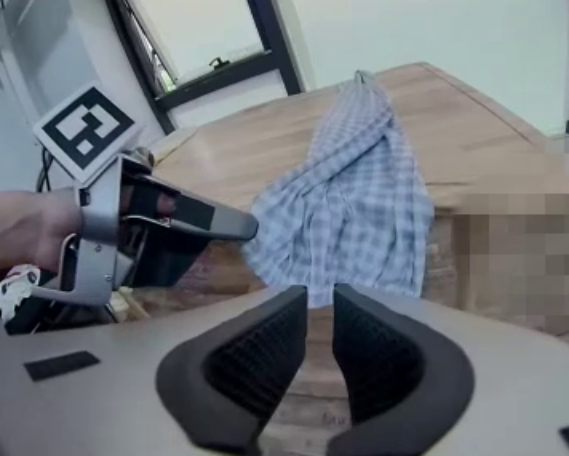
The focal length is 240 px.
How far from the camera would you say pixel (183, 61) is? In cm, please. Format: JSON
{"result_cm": 126}

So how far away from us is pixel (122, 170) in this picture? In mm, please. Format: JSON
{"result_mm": 154}

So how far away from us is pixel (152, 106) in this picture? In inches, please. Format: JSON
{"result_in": 53}

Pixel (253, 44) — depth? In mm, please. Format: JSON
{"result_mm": 1086}

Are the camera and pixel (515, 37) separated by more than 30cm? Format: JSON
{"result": true}

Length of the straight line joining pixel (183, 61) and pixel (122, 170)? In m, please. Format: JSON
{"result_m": 1.58}

